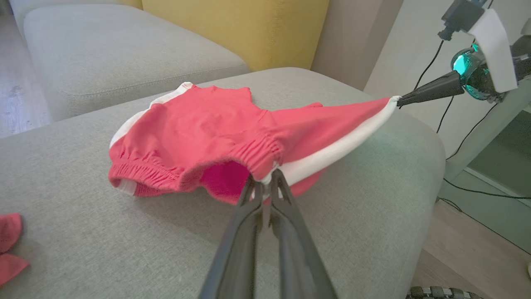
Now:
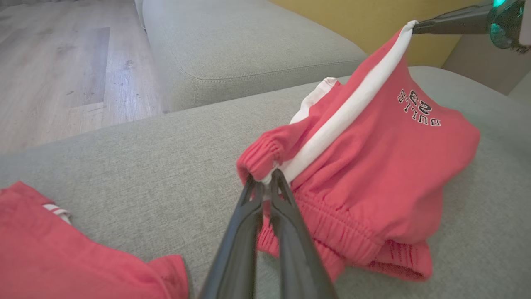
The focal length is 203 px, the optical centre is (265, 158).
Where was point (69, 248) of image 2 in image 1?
out of view
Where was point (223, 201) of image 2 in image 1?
[61, 177]
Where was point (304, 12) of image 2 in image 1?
[194, 27]
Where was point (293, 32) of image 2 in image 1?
[173, 46]
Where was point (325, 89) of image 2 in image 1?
[180, 91]
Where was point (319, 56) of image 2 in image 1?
[197, 65]
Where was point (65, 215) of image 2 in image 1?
out of view
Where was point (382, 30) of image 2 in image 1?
[252, 41]
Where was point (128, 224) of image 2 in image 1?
out of view
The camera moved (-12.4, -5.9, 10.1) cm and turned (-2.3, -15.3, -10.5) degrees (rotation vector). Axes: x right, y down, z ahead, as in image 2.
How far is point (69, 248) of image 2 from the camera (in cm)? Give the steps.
In image 1: out of view, so can't triangulate
Depth ~ 11.9 cm
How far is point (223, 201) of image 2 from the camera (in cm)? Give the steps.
In image 1: (61, 177)
Lens distortion: too large to triangulate
Depth ~ 16.1 cm
